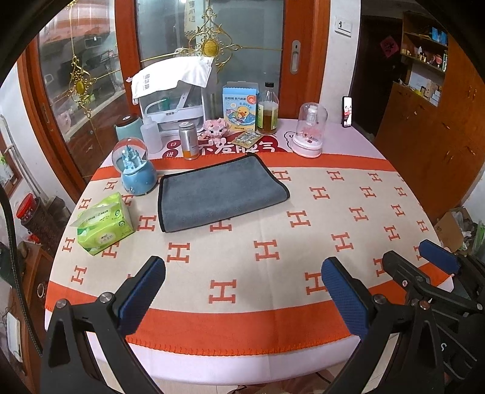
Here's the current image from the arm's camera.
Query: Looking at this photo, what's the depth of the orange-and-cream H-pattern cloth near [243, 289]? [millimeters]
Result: 306 mm
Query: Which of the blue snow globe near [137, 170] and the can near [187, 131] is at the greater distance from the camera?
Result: the can
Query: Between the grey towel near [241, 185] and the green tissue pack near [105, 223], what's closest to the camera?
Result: the green tissue pack
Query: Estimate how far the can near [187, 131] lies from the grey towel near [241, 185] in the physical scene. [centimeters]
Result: 22.5 cm
